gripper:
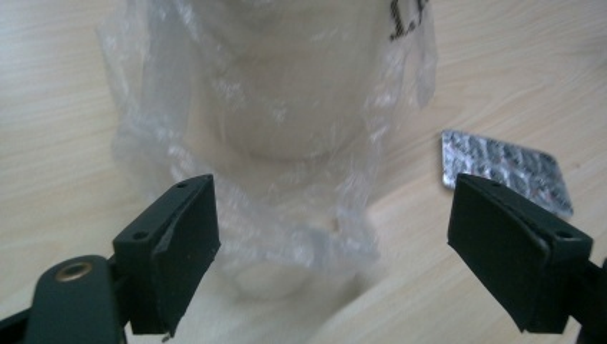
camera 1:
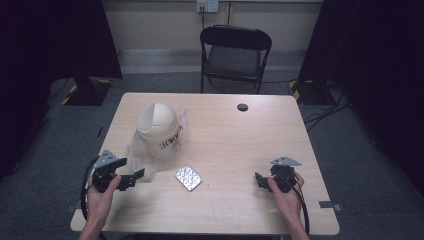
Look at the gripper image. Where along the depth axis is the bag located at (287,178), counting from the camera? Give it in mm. 200 mm.
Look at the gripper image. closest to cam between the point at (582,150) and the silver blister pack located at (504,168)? The silver blister pack located at (504,168).
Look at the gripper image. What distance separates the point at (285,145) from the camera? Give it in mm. 193 mm.
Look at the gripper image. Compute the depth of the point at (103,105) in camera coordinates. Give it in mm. 229 mm.
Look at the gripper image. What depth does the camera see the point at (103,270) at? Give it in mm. 60 mm.
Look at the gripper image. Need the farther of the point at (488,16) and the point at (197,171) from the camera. The point at (488,16).
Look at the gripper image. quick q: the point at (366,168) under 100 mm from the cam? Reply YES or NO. NO.
